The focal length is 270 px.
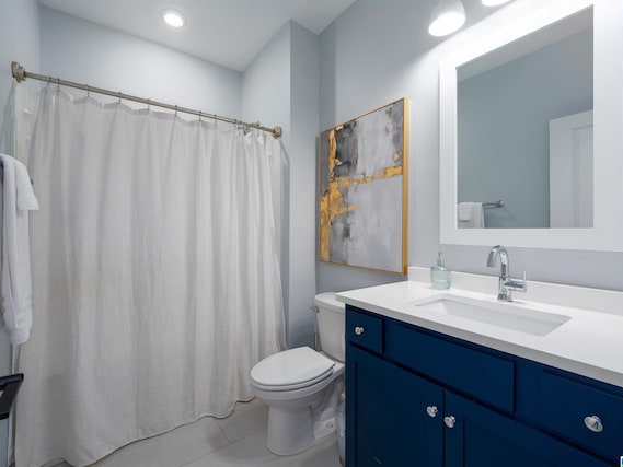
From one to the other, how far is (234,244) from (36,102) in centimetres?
147

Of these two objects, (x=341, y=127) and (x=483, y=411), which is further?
(x=341, y=127)

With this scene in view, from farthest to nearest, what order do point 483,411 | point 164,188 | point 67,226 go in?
point 164,188, point 67,226, point 483,411

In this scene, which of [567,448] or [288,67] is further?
[288,67]

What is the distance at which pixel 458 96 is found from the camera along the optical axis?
1.32 metres

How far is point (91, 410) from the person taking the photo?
1335mm

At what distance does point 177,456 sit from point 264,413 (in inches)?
20.8

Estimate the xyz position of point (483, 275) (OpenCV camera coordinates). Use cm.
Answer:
(76, 19, 125)

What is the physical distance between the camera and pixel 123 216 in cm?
144

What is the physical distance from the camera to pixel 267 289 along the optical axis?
1.92 m

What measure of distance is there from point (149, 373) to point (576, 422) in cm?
181

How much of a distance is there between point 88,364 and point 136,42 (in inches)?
89.2

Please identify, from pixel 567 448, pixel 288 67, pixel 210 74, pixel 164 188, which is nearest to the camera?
pixel 567 448

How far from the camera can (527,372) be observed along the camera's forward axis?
27.5 inches

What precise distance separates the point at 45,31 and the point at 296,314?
256cm

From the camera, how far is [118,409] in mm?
1420

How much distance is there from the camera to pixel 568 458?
25.0 inches

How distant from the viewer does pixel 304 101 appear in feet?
6.60

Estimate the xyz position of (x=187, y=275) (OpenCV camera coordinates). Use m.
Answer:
(-0.78, 0.26, 1.66)

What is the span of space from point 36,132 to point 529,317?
2.26 meters

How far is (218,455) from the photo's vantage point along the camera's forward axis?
1.40 m

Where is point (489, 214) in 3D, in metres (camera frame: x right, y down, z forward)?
(0.79, -0.08, 1.24)

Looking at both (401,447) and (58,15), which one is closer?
(401,447)
